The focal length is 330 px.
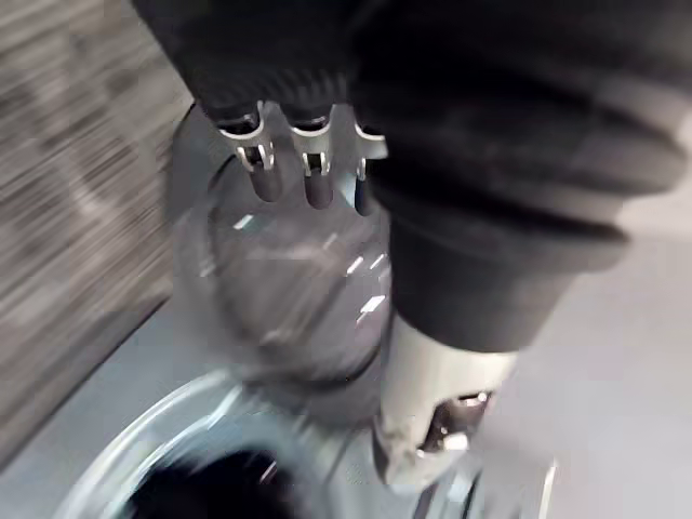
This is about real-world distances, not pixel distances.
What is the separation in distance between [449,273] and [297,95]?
48 millimetres

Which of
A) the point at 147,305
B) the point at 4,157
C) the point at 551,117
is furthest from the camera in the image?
the point at 147,305

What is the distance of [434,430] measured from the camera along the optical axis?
111 mm

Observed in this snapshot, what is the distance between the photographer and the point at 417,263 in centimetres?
7.2

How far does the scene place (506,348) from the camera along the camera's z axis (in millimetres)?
79

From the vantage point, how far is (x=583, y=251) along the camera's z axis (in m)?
0.058

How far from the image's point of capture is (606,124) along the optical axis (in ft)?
0.158

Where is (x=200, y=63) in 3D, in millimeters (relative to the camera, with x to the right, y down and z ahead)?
(-30, -40, 64)

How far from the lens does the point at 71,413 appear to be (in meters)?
0.621

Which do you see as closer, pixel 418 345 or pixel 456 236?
pixel 456 236

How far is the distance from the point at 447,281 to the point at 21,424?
33.15 inches

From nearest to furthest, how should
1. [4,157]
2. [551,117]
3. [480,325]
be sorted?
1. [551,117]
2. [480,325]
3. [4,157]

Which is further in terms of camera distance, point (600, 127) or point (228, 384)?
point (228, 384)

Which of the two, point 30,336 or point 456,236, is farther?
point 30,336

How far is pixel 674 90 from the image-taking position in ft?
0.152

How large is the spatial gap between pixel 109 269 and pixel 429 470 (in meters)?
0.716

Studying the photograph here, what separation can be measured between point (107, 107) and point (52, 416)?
1.922ft

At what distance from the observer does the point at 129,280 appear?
0.674m

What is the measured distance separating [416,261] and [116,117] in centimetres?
73.0

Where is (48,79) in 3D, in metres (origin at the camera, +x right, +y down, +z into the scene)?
(-0.474, -0.296, 0.496)

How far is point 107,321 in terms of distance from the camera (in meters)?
0.659

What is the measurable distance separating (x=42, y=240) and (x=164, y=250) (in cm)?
20.4

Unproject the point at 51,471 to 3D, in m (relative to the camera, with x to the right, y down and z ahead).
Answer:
(-0.531, 0.354, 0.561)
